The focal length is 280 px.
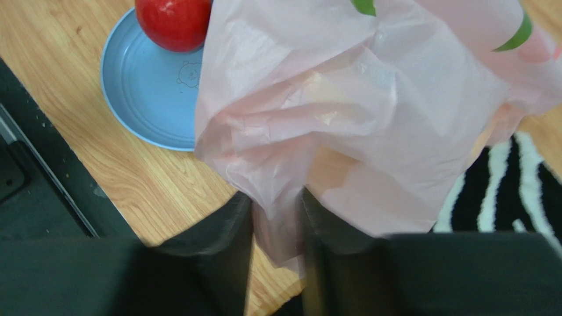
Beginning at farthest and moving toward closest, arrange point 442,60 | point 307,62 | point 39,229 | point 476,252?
point 39,229, point 442,60, point 307,62, point 476,252

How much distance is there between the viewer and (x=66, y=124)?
320mm

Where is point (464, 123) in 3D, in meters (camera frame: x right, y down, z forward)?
(0.102, -0.018, 0.152)

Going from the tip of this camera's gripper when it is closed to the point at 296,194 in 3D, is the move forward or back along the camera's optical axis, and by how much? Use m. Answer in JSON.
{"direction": "back", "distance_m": 0.022}

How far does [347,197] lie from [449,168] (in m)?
0.060

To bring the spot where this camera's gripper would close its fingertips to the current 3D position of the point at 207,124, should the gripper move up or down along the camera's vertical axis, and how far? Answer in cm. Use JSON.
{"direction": "up", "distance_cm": 3.1}

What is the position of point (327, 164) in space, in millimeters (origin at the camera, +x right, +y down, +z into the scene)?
(26, 4, 147)

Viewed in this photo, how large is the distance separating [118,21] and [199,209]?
23.0cm

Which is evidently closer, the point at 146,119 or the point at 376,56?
the point at 376,56

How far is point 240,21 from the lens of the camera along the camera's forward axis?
0.126 metres

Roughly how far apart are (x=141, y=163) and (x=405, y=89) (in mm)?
285

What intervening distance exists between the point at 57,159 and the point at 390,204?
0.349 meters

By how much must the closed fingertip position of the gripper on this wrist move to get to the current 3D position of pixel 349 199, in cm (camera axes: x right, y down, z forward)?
(4.0, 0.7, 0.7)

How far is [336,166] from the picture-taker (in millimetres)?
148

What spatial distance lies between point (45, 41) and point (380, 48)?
396 millimetres

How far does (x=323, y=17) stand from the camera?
12.7 cm

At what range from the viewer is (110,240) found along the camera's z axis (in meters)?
0.034

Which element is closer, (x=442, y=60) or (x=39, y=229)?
(x=442, y=60)

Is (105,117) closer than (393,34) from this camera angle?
No

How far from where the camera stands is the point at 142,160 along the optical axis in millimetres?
318

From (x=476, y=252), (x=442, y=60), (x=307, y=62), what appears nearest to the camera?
(x=476, y=252)

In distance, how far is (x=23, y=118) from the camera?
0.322 metres

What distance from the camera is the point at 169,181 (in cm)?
31.5

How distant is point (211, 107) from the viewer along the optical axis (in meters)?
0.121

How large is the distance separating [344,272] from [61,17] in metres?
0.447

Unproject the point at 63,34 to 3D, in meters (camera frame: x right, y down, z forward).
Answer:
(-0.260, -0.149, 0.340)

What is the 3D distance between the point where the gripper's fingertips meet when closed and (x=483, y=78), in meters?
0.131
